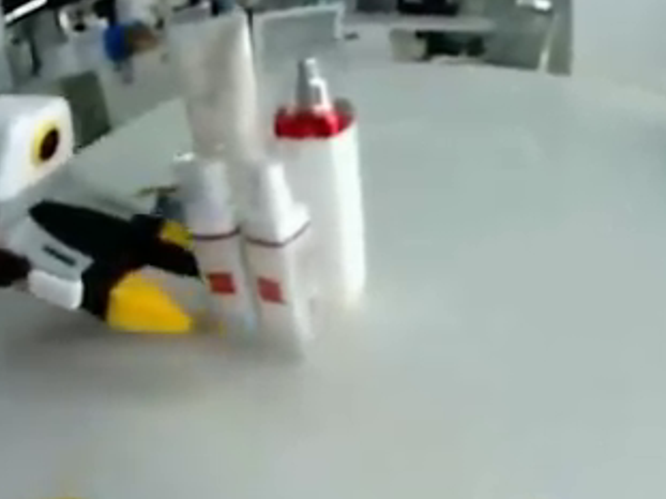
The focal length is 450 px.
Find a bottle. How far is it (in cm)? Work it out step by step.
Location: (275, 219)
Edge pixels: (248, 257), (305, 256)
Span in pixels = √((305 - 248)² + (257 - 256)²) = 57 px
Real span ≈ 2.8 cm
Depth = focal length · real span / span in pixels = 450 · 2.8 / 57 = 22.1 cm
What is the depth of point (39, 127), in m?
0.213
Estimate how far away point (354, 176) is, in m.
0.237
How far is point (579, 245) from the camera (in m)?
0.309
